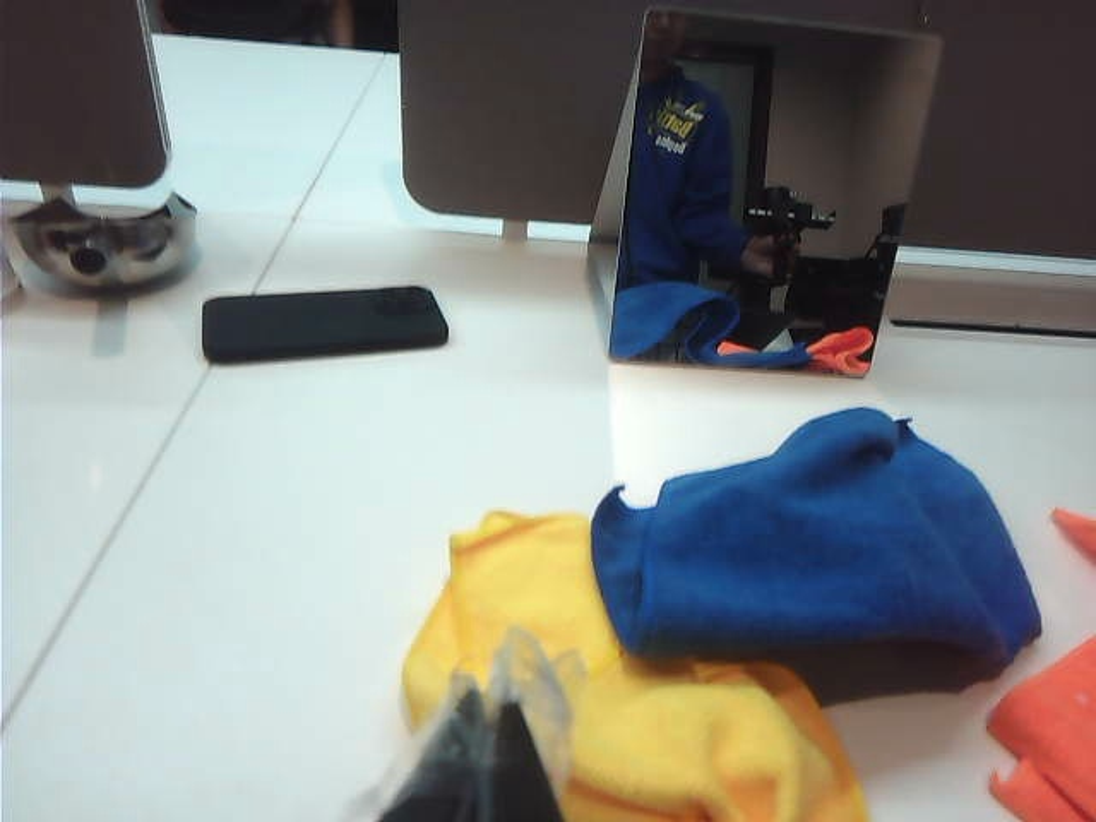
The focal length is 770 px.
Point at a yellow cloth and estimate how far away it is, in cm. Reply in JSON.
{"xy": [682, 740], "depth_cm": 26.2}
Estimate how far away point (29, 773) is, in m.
0.283
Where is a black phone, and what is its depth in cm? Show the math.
Pixel: (261, 326)
Opposite edges: (203, 331), (442, 316)
Span in the image = √((442 − 203)² + (331 − 316)²) = 239 px
True span ≈ 16.1 cm
Distance from the camera = focal length × true span / span in the image = 770 × 16.1 / 239 = 51.9 cm
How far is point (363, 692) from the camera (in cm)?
32.4
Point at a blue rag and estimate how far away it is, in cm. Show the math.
Pixel: (846, 557)
Opposite edges: (769, 455), (853, 698)
Span in the image = √((853 − 769)² + (698 − 455)²) = 257 px
True span ≈ 11.3 cm
Distance from the camera = focal length × true span / span in the image = 770 × 11.3 / 257 = 33.9 cm
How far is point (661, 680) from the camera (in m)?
0.305
